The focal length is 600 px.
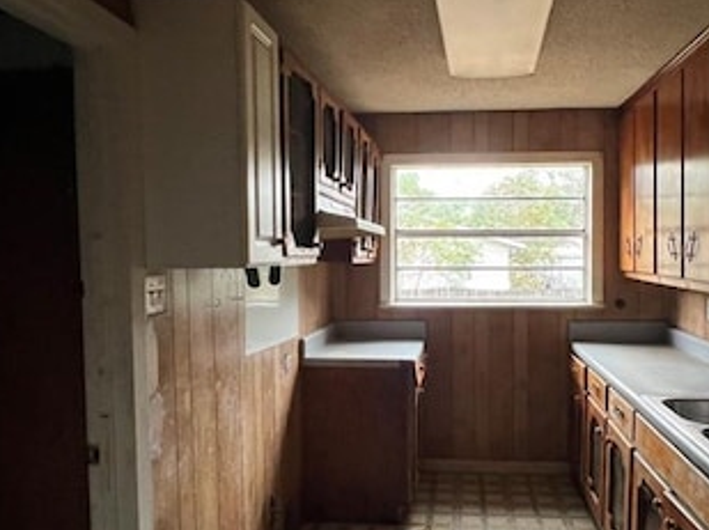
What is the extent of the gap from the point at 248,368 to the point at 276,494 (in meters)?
0.70

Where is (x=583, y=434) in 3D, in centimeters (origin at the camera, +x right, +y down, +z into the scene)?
(130, 96, 324)

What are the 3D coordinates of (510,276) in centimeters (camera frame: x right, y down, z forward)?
(105, 8, 391)

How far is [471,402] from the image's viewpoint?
12.6 feet

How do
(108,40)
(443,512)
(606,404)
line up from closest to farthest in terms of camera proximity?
(108,40), (606,404), (443,512)

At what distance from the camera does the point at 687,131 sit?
2379mm

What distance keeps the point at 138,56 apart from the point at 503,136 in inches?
105

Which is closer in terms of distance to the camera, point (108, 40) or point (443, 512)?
point (108, 40)

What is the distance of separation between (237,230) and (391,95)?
2063 millimetres

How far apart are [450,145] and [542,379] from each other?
1627 mm

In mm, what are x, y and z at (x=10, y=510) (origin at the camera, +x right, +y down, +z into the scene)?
(-988, 720, 1861)

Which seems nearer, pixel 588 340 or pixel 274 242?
pixel 274 242

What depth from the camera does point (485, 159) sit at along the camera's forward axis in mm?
3823

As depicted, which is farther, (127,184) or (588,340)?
(588,340)

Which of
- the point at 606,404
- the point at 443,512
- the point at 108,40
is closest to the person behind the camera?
the point at 108,40

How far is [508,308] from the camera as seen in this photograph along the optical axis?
378 centimetres

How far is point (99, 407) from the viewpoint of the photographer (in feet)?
5.32

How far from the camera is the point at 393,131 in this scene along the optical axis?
3950 millimetres

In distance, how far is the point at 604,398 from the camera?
2731mm

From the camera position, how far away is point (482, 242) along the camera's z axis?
3.95 meters

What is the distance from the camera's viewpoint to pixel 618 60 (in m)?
2.69

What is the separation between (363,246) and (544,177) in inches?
53.9

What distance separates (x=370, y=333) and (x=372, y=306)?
18cm
